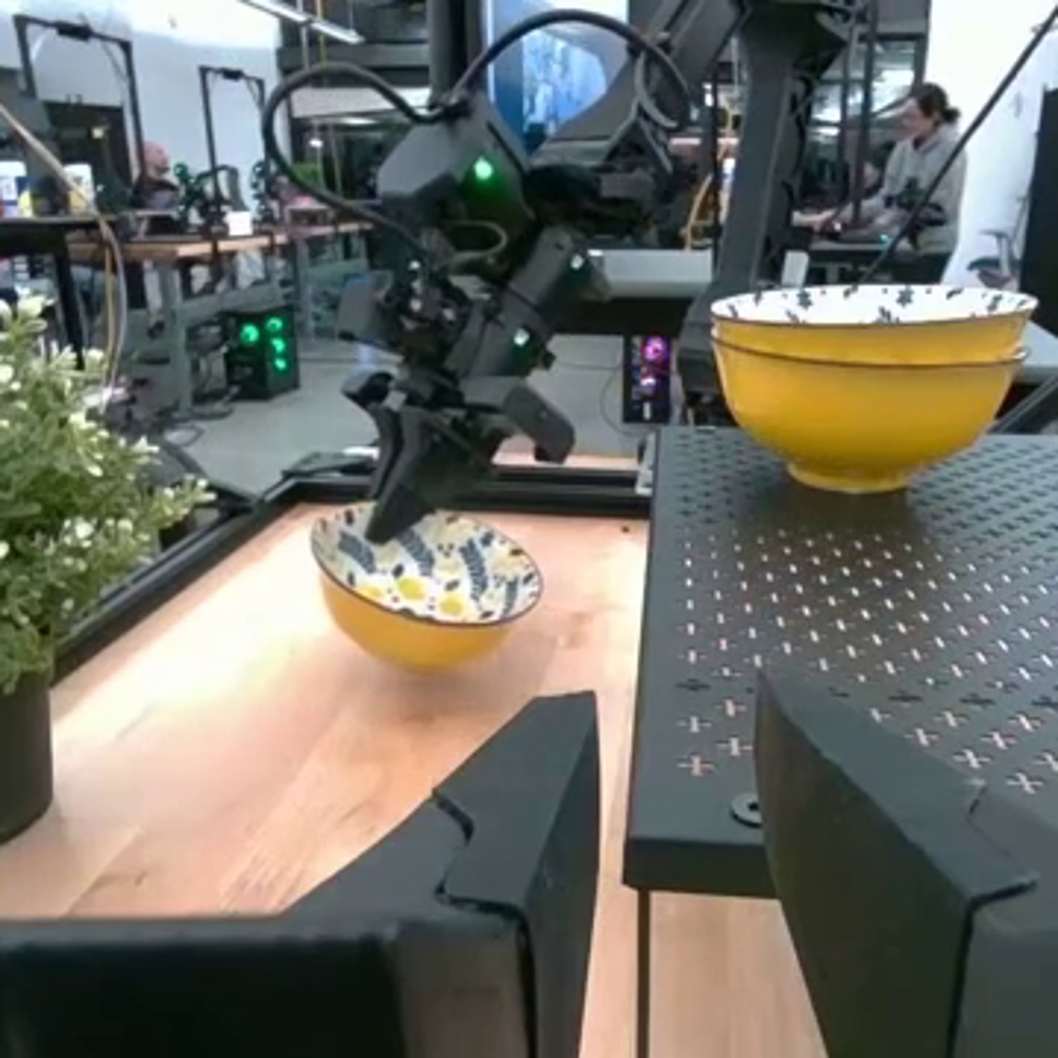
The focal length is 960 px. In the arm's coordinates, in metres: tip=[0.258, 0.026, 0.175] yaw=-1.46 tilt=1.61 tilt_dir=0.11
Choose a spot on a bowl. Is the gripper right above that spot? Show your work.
Bowl: at (424, 583)
Going straight down, the gripper lands: below the image
Gap right in the image ≈ -0.097 m
Gap up in the image ≈ 0.402 m
Image right, in the arm's axes = (cos(yaw), sin(yaw)) = (cos(-1.46), sin(-1.46)) = (0.111, -0.994)
Image up, in the arm's axes = (-sin(yaw), cos(yaw)) = (0.994, 0.111)
Move = gap right × image right + gap up × image up = -0.097 × (0.111, -0.994) + 0.402 × (0.994, 0.111) = (0.389, 0.141) m
Target = tip + move = (0.258, 0.026) + (0.389, 0.141) = (0.647, 0.167) m
Distance to move = √(0.389² + 0.141²) = 0.414 m
Lined up (within 0.02 m)? 0.414 ≥ 0.02, so no
